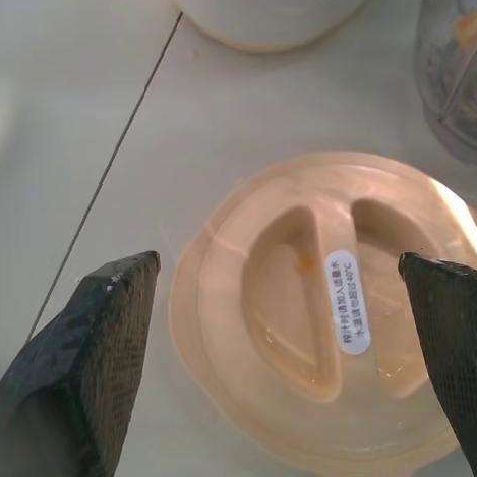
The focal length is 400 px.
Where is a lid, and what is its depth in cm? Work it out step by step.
Position in the image: (344, 304)
Opposite edges: (271, 451), (407, 166)
Size in the image = √((407 - 271)² + (451 - 166)²) = 316 px
Actual size ≈ 12.8 cm
Distance from the camera = focal length · actual size / size in the image = 400 · 12.8 / 316 = 16.2 cm
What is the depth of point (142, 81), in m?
0.23
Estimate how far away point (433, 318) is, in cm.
8.5
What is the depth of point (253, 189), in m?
0.17
